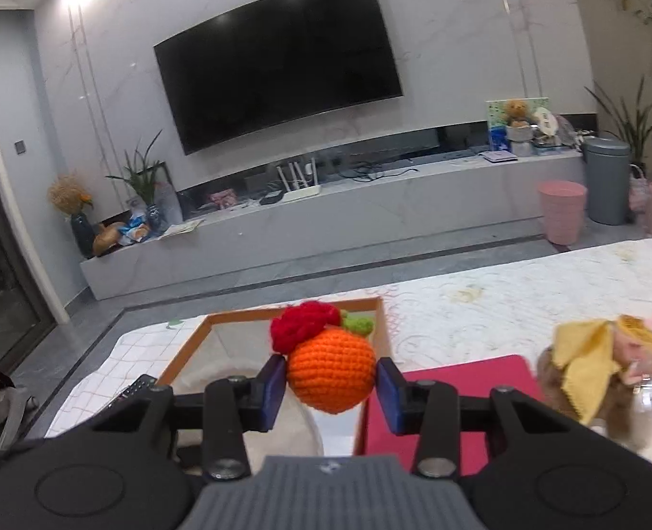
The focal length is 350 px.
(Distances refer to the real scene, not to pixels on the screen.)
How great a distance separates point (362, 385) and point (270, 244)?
1734 millimetres

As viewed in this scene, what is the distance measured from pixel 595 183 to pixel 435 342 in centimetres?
151.3

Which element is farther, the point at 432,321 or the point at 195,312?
the point at 195,312

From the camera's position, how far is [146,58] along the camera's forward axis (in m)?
1.650

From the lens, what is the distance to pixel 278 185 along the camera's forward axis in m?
1.927

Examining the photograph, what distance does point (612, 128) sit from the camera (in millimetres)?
1469

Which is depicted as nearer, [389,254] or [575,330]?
[575,330]

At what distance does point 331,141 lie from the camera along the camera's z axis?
181.7 centimetres

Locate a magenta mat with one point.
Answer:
[493, 378]

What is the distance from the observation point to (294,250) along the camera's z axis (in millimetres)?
1826

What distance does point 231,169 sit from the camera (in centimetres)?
193.5

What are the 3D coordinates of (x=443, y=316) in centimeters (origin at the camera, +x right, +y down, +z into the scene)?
(16.3, 7.1, 48.2)

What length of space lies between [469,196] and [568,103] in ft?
2.920

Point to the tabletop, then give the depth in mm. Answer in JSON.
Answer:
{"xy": [506, 293], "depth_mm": 485}

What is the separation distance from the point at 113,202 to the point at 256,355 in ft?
7.248

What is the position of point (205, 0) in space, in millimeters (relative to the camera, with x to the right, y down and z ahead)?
(-657, -1443, 1484)

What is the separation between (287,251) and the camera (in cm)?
183.4

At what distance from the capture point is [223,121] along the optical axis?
1717 millimetres

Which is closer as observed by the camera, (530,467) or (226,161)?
(530,467)
